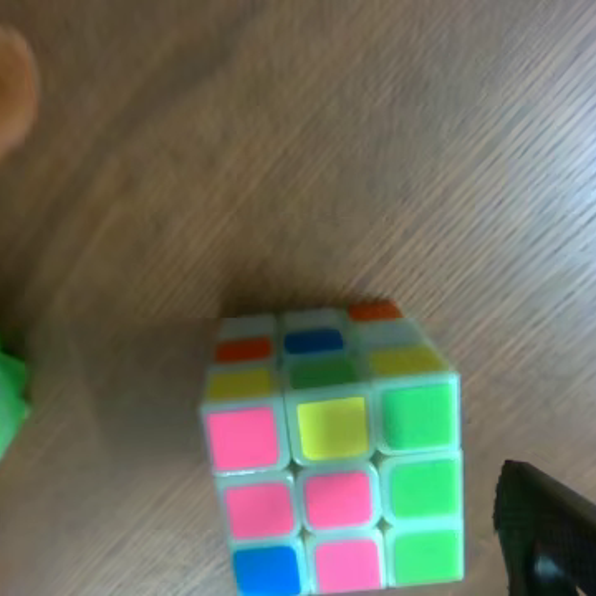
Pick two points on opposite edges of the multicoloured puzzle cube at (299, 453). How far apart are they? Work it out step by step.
Actual span ≈ 5.5 cm
Endpoints: (210, 462), (459, 438)
Apparent span = √((459 − 210)² + (462 − 438)²) = 250 px
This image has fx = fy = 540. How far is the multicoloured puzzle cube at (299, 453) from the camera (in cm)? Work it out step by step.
Depth = focal length × actual span ÷ apparent span = 540 × 5.5 ÷ 250 = 11.9 cm
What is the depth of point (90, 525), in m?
0.198
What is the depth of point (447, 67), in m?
0.147
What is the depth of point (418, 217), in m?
0.160
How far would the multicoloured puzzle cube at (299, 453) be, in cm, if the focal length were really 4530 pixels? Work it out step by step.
Depth = focal length × actual span ÷ apparent span = 4530 × 5.5 ÷ 250 = 99.7 cm
